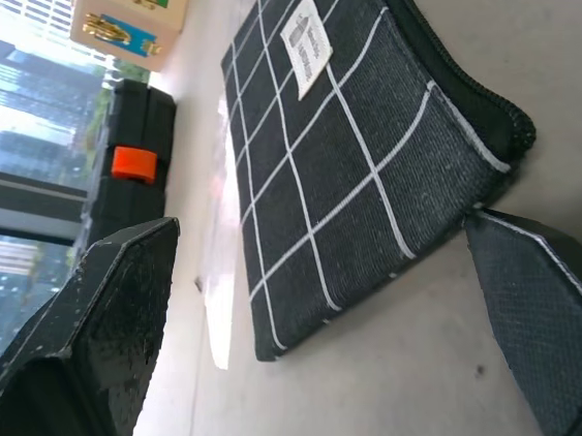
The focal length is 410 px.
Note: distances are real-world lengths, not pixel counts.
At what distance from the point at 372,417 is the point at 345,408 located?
0.40 inches

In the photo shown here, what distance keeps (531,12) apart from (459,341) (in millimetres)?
77

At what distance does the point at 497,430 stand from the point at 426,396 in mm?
18

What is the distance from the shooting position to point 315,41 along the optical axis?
16.1cm

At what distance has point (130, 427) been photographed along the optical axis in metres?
0.070

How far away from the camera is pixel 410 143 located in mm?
107

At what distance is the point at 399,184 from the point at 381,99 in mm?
29

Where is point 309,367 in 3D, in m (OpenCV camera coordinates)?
(0.006, 0.048, 0.132)

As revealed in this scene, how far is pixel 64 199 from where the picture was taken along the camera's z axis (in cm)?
64.4

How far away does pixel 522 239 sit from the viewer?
0.073m

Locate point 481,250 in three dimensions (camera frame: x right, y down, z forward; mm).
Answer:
(40, 7, 87)

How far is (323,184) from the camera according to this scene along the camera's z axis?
0.139 m

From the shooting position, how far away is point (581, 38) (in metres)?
0.083

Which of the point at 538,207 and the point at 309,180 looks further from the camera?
the point at 309,180

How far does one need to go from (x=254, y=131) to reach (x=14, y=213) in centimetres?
61.3

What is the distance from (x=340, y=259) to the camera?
0.124m

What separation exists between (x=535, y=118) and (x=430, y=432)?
0.237 ft

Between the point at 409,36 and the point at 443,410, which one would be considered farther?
the point at 409,36

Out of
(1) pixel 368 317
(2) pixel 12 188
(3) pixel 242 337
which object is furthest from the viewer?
(2) pixel 12 188

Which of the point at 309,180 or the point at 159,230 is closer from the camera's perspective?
the point at 159,230

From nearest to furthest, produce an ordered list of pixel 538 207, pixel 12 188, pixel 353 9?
1. pixel 538 207
2. pixel 353 9
3. pixel 12 188

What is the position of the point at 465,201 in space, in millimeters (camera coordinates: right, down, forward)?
(39, -4, 92)

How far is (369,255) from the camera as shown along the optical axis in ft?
0.374
